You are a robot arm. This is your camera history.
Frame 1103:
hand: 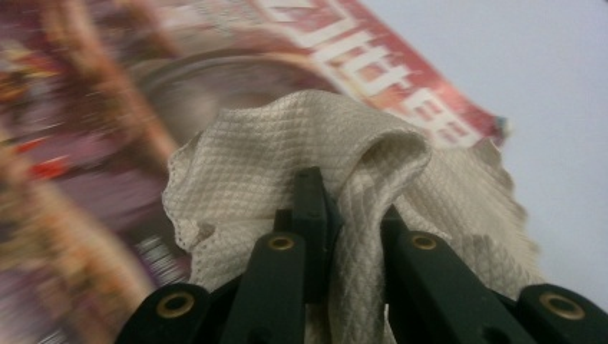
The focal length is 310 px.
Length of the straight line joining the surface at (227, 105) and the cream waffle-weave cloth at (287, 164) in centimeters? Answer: 4.8
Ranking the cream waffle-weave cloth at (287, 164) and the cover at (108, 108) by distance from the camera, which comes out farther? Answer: cover
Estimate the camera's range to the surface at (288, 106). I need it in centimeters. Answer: 9.7
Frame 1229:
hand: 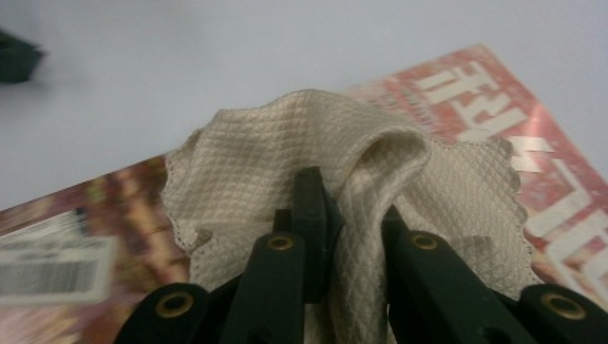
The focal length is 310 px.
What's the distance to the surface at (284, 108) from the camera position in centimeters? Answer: 9.8
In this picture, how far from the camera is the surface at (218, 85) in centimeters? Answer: 14.0
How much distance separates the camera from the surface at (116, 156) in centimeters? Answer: 12.0
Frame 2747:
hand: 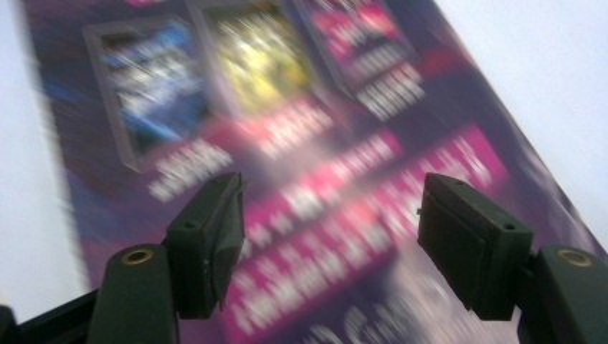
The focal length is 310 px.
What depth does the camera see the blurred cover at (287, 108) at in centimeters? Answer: 13.8
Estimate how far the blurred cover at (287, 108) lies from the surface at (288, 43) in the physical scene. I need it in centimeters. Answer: 3.4
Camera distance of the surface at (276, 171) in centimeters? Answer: 13.0
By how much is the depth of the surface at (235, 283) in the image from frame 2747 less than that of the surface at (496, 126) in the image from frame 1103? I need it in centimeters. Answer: 3.2
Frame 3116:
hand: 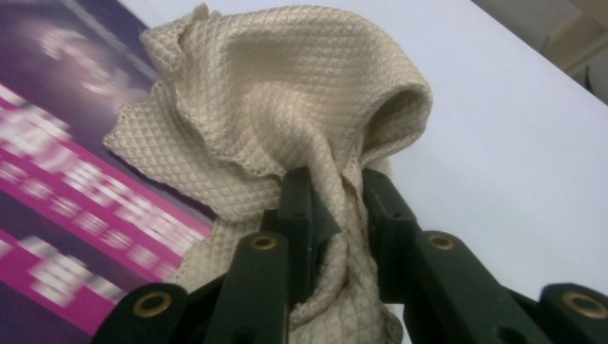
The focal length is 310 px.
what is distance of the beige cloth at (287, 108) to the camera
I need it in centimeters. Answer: 9.2
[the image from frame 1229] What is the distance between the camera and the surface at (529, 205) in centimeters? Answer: 12.4
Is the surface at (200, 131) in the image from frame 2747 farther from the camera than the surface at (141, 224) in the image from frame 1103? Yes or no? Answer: yes
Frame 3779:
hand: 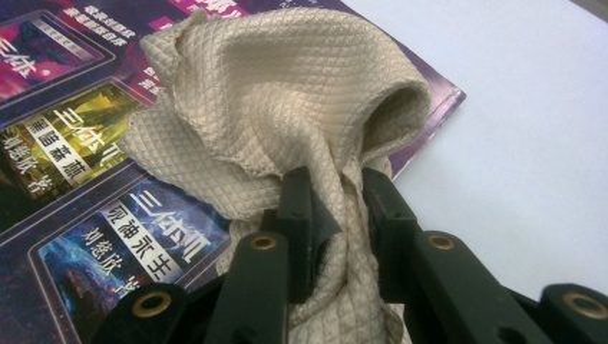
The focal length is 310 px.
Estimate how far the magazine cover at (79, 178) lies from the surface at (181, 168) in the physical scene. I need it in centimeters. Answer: 4.4
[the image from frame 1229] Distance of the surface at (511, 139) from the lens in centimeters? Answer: 14.0
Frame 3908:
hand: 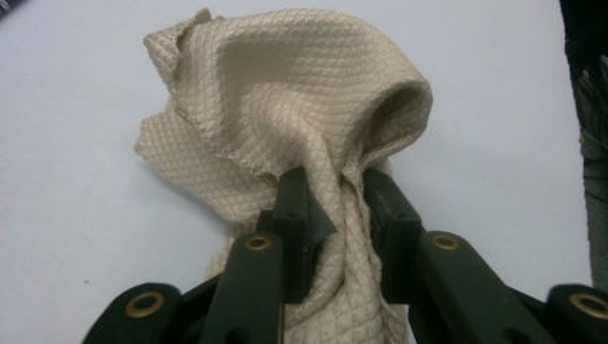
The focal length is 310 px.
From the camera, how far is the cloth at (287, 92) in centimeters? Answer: 9.5
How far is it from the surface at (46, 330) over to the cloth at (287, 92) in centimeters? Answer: 10.8
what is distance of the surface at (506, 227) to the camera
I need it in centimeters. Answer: 13.6
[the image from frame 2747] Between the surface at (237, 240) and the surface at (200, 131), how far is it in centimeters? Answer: 6.4
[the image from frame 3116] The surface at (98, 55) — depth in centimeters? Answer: 12.0
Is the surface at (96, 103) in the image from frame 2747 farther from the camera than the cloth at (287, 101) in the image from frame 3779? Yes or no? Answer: yes
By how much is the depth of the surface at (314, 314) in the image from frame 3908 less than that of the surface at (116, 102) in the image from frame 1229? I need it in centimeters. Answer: 5.5
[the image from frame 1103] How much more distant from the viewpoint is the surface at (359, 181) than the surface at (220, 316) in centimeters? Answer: 2.4
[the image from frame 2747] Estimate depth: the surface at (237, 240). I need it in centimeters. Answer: 8.5
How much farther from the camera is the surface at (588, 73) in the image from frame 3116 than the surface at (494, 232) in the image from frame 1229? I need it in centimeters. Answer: 127.3
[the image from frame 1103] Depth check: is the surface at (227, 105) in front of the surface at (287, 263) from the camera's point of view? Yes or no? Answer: no
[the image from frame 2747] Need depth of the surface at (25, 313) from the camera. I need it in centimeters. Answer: 11.5
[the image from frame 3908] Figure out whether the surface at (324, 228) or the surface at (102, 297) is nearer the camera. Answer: surface at (324, 228)
